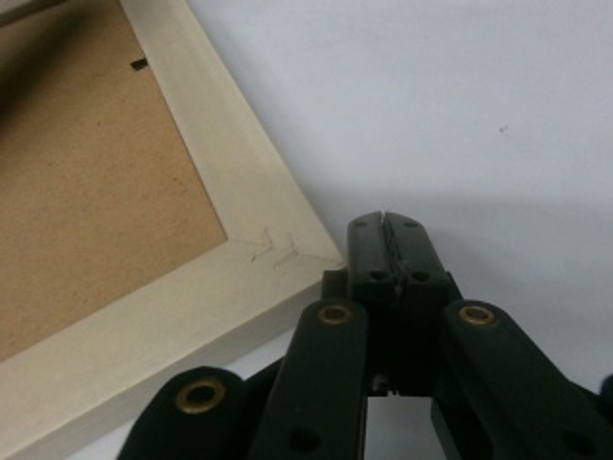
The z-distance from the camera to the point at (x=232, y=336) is 9.9 centimeters.
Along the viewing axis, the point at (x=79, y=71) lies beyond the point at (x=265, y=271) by 7.7 centimeters.
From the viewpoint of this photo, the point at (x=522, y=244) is 11.4 centimeters away.
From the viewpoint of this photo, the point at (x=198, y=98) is 16.3 centimeters away.
